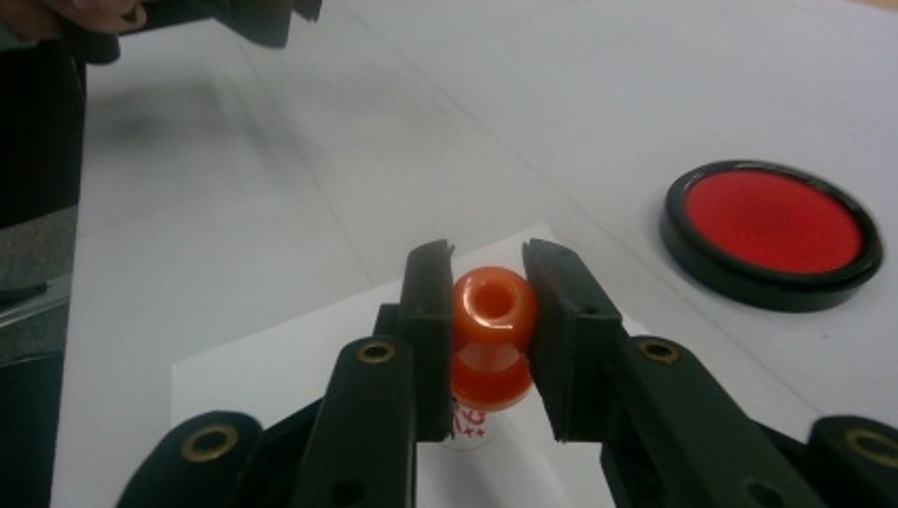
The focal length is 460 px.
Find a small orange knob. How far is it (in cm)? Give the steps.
Position in the image: (494, 299)
Edges: (492, 409), (496, 268)
Size in the image = √((496 - 492)² + (409 - 268)²) = 141 px
Physical size ≈ 2.9 cm
Distance from the camera = focal length × physical size / size in the image = 460 × 2.9 / 141 = 9.5 cm
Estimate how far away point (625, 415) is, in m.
0.068
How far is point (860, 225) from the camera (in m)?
0.160
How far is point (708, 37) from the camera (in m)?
0.300
